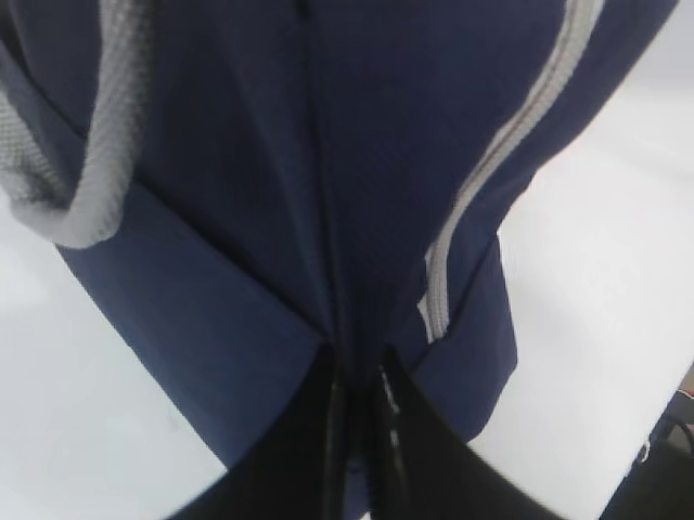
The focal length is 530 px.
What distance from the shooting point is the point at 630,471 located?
31.3cm

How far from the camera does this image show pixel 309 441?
7.9cm

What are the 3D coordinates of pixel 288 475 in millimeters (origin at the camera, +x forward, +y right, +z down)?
(70, -8, 30)

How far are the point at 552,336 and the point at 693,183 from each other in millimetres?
143

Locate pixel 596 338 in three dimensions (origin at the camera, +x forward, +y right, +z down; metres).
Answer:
(0.310, 0.144, 0.055)

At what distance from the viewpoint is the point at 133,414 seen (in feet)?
0.970

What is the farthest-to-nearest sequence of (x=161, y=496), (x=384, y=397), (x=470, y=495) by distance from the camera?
(x=161, y=496) → (x=384, y=397) → (x=470, y=495)

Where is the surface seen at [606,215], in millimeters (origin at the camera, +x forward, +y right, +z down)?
(336, 162, -17)

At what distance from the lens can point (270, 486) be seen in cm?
6.7

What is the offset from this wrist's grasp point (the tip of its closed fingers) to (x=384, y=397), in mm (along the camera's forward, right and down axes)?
(-28, 4, -9)

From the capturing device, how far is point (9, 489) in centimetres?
28.3

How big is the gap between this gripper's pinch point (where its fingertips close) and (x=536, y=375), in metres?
0.213

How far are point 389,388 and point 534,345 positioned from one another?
0.238 meters

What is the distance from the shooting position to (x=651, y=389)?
0.300 meters

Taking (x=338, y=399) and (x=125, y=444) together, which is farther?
(x=125, y=444)

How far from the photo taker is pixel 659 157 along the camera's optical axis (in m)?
0.351

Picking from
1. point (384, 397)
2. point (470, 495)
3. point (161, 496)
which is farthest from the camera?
point (161, 496)

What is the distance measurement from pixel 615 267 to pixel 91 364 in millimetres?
312

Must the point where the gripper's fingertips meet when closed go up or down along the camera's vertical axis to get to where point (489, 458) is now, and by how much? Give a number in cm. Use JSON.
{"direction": "down", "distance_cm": 8.1}

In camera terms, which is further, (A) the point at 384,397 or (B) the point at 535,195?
(B) the point at 535,195

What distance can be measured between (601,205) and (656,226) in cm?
3.5

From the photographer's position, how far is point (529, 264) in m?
0.324

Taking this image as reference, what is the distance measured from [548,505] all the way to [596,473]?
0.031 m

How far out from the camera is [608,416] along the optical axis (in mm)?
295

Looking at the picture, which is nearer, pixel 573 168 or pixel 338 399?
pixel 338 399

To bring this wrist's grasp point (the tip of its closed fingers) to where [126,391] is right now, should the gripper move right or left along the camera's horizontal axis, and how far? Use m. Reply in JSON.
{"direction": "left", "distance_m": 0.126}

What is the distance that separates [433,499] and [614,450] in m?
0.274
